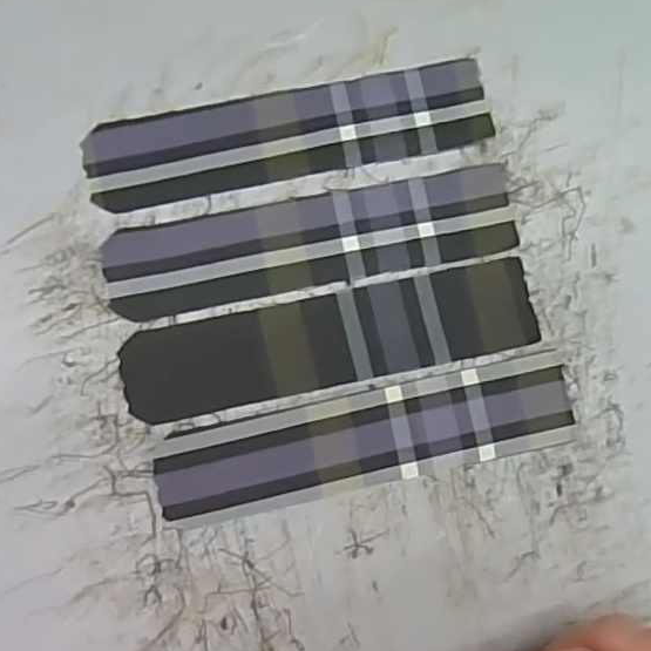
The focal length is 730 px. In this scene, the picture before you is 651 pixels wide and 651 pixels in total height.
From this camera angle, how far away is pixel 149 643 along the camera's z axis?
0.232 meters

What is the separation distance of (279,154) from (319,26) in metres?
0.049

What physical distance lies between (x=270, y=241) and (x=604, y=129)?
5.03 inches

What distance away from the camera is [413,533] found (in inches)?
9.55

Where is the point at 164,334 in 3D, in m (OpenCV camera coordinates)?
(-0.055, 0.003, 0.247)

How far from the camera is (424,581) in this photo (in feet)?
0.788

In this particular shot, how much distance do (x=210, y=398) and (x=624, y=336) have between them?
0.146 metres

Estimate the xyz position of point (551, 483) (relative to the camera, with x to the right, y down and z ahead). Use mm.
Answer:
(78, 54, 247)

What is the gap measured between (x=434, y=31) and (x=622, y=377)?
141 millimetres

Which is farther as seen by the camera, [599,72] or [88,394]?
[599,72]

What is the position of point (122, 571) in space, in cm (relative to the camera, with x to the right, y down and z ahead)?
(-6.6, 8.0, 23.5)

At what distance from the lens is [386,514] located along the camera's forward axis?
0.244 m

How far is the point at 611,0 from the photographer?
272mm

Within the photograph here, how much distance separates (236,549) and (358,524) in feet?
0.135

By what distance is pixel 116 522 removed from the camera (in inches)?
9.31

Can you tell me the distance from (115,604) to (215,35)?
0.648 ft

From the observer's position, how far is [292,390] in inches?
9.68

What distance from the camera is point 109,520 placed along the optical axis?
236 mm

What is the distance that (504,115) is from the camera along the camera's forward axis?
264mm

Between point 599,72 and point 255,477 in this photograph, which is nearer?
point 255,477
